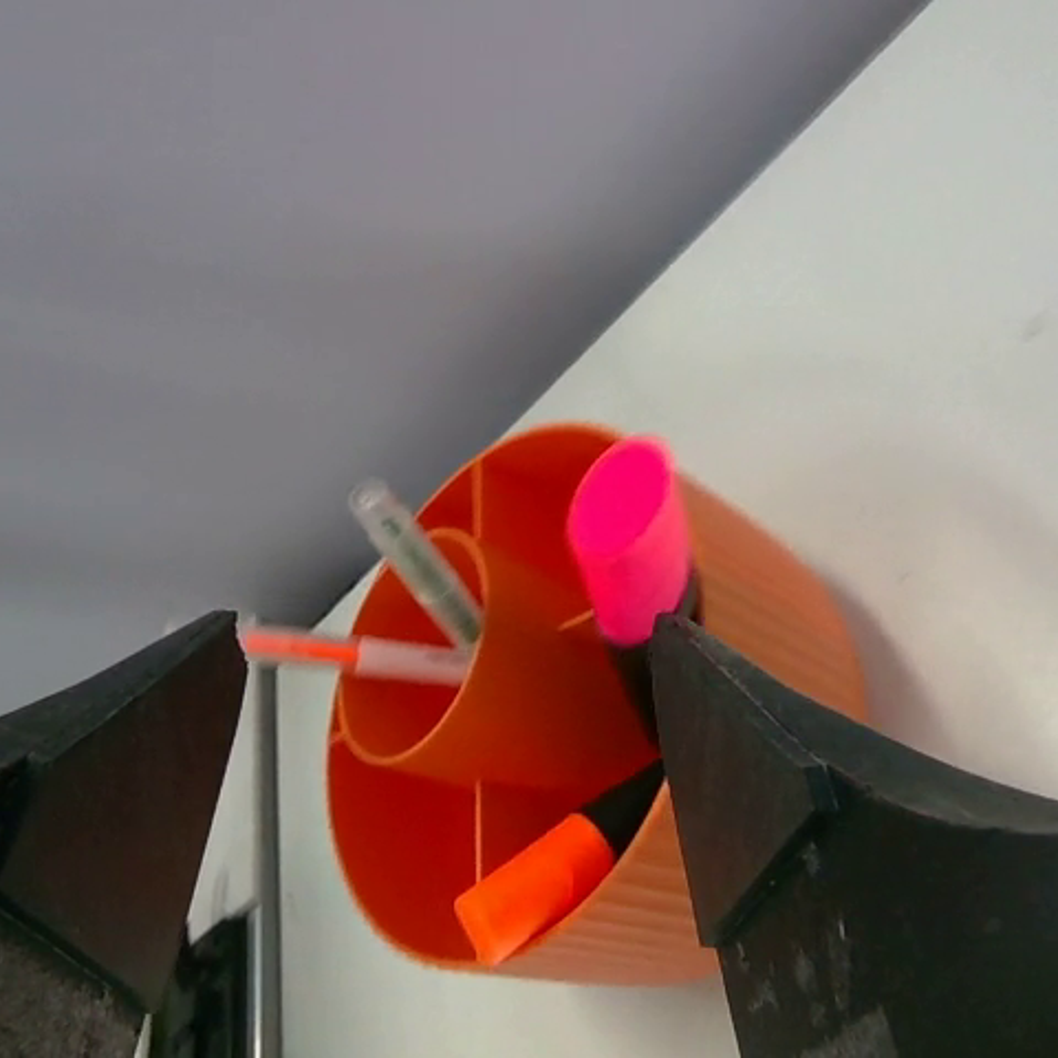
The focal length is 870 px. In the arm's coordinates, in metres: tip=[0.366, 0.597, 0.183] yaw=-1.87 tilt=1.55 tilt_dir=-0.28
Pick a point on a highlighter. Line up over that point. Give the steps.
Highlighter: pixel (538, 887)
Going straight down, the gripper lands at: (872, 834)
Error right in the picture ≈ -0.038 m
Error up in the picture ≈ -0.023 m
Picture right, in the arm's axes = (cos(yaw), sin(yaw)) = (cos(-1.87), sin(-1.87)) = (-0.295, -0.956)
Picture up, in the arm's axes = (-sin(yaw), cos(yaw)) = (0.956, -0.295)
Move = error right × picture right + error up × picture up = -0.038 × (-0.295, -0.956) + (-0.023) × (0.956, -0.295) = (-0.011, 0.043) m
Target = tip + move = (0.366, 0.597) + (-0.011, 0.043) = (0.355, 0.640) m
Length of the move = √((-0.011)² + 0.043²) = 0.044 m
Lined up already (within 0.02 m)? 0.044 ≥ 0.02, so no
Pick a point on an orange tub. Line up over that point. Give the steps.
Orange tub: pixel (446, 776)
Going straight down, the gripper lands at: (872, 834)
Error right in the picture ≈ -0.083 m
Error up in the picture ≈ 0.018 m
Picture right, in the arm's axes = (cos(yaw), sin(yaw)) = (cos(-1.87), sin(-1.87)) = (-0.295, -0.956)
Picture up, in the arm's axes = (-sin(yaw), cos(yaw)) = (0.956, -0.295)
Move = error right × picture right + error up × picture up = -0.083 × (-0.295, -0.956) + 0.018 × (0.956, -0.295) = (0.042, 0.074) m
Target = tip + move = (0.366, 0.597) + (0.042, 0.074) = (0.408, 0.671) m
Length of the move = √(0.042² + 0.074²) = 0.085 m
Lined up already (within 0.02 m)? 0.085 ≥ 0.02, so no
